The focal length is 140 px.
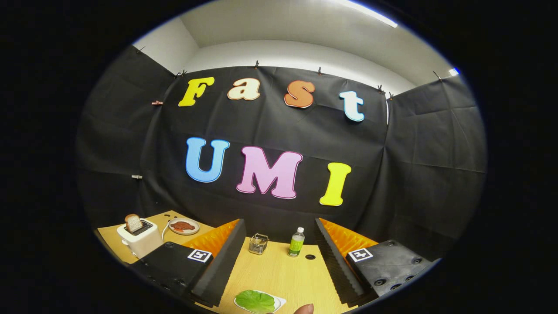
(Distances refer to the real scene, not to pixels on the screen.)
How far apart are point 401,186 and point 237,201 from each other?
1046 mm

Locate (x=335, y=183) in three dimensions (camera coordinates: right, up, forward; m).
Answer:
(0.314, -0.141, 0.809)

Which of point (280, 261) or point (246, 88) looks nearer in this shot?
point (280, 261)

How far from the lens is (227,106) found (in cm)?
83.1

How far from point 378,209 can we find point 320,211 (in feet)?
1.350

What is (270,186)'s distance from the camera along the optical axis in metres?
0.800

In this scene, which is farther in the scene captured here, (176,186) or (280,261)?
(176,186)

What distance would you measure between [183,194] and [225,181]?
0.364 meters

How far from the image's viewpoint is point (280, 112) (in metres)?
0.831

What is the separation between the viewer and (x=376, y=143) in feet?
2.735

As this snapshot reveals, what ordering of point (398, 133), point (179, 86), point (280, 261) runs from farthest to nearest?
point (179, 86) > point (398, 133) > point (280, 261)

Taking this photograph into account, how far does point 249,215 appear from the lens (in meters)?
0.786

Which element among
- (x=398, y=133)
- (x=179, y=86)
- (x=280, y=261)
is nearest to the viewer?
(x=280, y=261)

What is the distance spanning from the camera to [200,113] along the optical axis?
826 mm

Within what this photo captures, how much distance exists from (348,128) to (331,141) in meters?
0.168

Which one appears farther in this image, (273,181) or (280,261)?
(273,181)

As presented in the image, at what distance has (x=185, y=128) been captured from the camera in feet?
2.673

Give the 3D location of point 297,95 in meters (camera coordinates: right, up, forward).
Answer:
(0.101, 0.525, 0.868)

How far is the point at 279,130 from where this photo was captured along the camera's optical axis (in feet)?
2.694

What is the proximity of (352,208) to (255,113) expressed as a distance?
930 mm

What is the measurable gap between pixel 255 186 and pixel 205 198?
352 millimetres

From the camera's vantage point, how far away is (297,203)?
0.794 metres

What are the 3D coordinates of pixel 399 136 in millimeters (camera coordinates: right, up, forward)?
(845, 220, 759)
